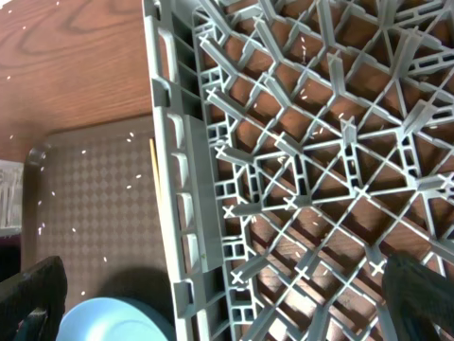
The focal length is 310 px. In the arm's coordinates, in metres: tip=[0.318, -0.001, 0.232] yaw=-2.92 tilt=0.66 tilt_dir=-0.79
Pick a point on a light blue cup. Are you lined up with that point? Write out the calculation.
Light blue cup: at (107, 318)
Going straight down, the gripper lands at: (316, 230)
Error right in the picture ≈ -0.256 m
Error up in the picture ≈ -0.119 m
Picture right, in the arm's axes = (cos(yaw), sin(yaw)) = (cos(-2.92), sin(-2.92)) = (-0.976, -0.220)
Picture up, in the arm's axes = (-sin(yaw), cos(yaw)) = (0.220, -0.976)
Move = error right · picture right + error up · picture up = -0.256 · (-0.976, -0.220) + (-0.119) · (0.220, -0.976) = (0.224, 0.172) m
Target = tip + move = (0.318, -0.001) + (0.224, 0.172) = (0.542, 0.171) m
Length of the move = √(0.224² + 0.172²) = 0.282 m
Lined up (within 0.02 m)? 0.282 ≥ 0.02, so no
